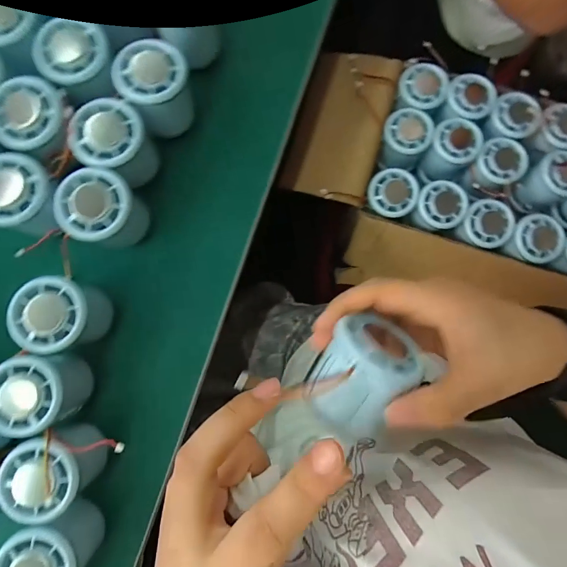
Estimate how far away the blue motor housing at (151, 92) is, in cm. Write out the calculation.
Edge pixels: (157, 39), (158, 137)
Physical size ≈ 8.6 cm
Apparent size = √((158 - 157)² + (137 - 39)²) = 98 px
Focal length ≈ 350 px
Distance = focal length · physical size / apparent size = 350 · 8.6 / 98 = 30.7 cm
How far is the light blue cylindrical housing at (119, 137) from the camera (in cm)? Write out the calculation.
Edge pixels: (70, 120), (160, 163)
Physical size ≈ 8.7 cm
Apparent size = √((160 - 70)² + (163 - 120)²) = 100 px
Distance = focal length · physical size / apparent size = 350 · 8.7 / 100 = 30.4 cm
